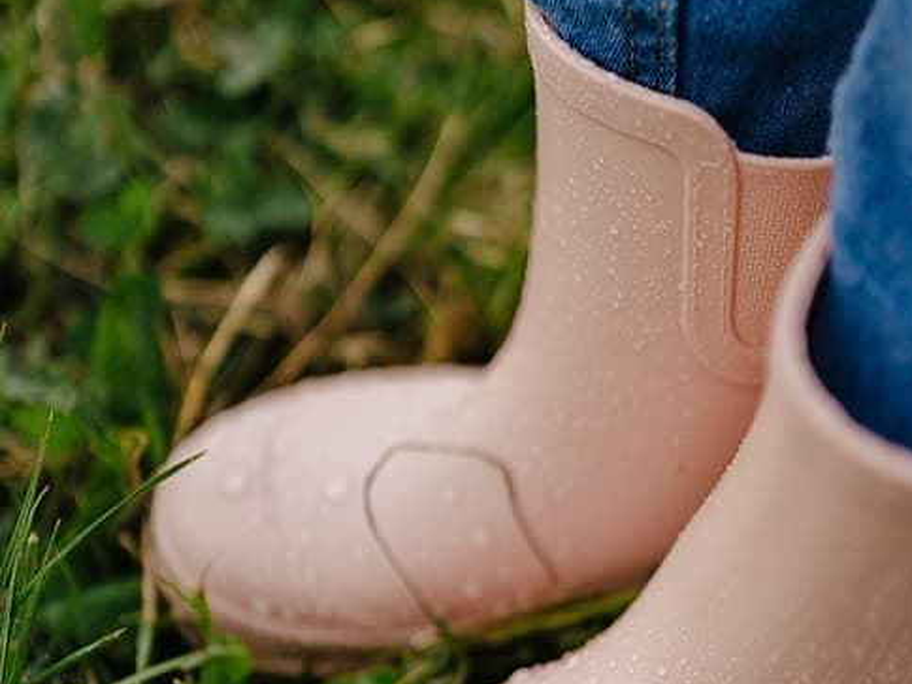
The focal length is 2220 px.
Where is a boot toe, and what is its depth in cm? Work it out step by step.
Location: (294, 513)
Edge pixels: (223, 630), (389, 374)
Size in pixels = √((389 − 223)² + (630 − 374)²) = 305 px
Real size ≈ 6.9 cm
Distance from the camera = focal length × real size ÷ size in pixels = 2220 × 6.9 ÷ 305 = 50.2 cm
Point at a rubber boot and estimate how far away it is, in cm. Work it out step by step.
Location: (521, 424)
Edge pixels: (238, 634), (826, 164)
Size in pixels = √((826 − 238)² + (634 − 164)²) = 753 px
Real size ≈ 16.0 cm
Distance from the camera = focal length × real size ÷ size in pixels = 2220 × 16.0 ÷ 753 = 47.2 cm
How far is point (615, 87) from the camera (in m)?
0.401
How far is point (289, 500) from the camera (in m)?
0.499
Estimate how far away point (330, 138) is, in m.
0.609
